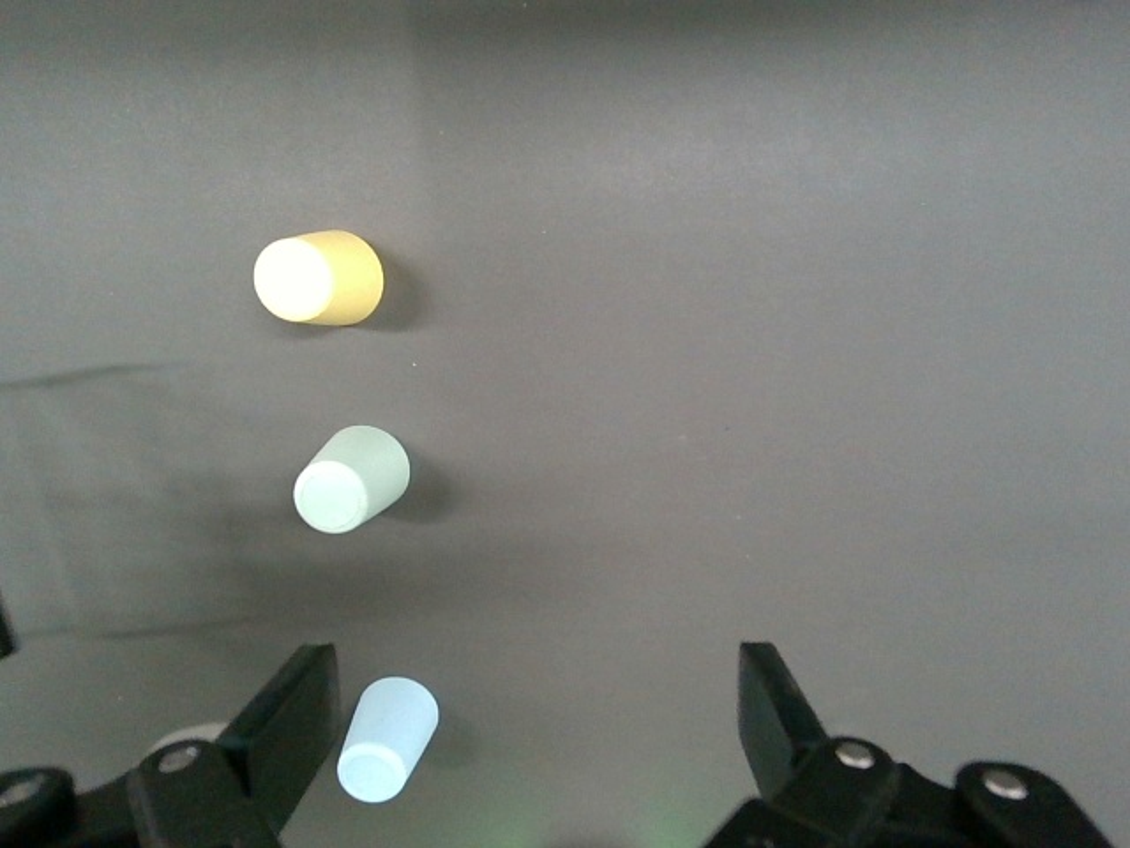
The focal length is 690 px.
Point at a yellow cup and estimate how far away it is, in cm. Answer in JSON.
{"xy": [315, 278], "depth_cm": 46.9}
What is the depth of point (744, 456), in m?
0.578
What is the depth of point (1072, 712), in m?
0.628
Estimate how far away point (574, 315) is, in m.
0.553
